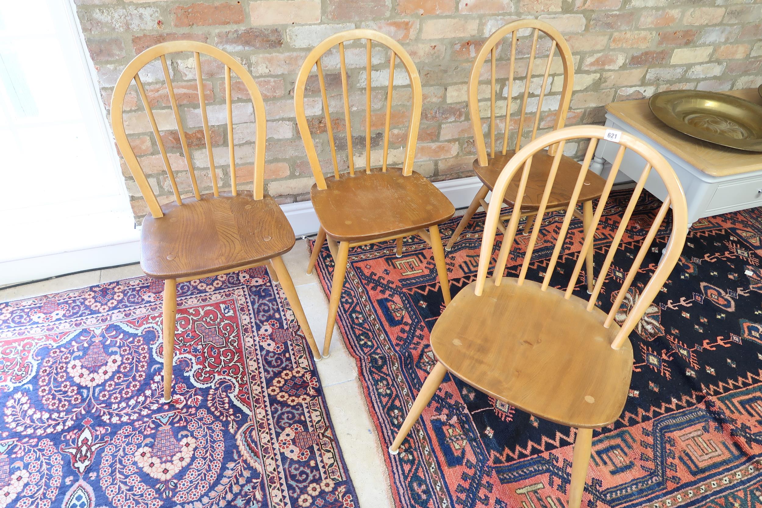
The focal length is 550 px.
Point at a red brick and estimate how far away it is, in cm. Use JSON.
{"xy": [163, 38], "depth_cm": 152.3}
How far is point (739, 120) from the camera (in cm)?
192.4
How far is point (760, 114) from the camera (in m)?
1.913
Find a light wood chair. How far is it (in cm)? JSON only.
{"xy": [200, 214], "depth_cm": 148.8}
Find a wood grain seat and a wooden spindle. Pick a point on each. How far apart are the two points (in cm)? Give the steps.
Wood grain seat: pixel (536, 352), depth ≈ 118.4 cm
Wooden spindle: pixel (594, 221), depth ≈ 121.0 cm
Difference across the image ≈ 31.6 cm
Depth difference = 121.0 - 118.4 = 2.6 cm
Total distance = sqrt(difference across the image^2 + depth difference^2) = sqrt(31.6^2 + 2.6^2) = 31.7 cm
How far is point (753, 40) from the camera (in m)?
2.158
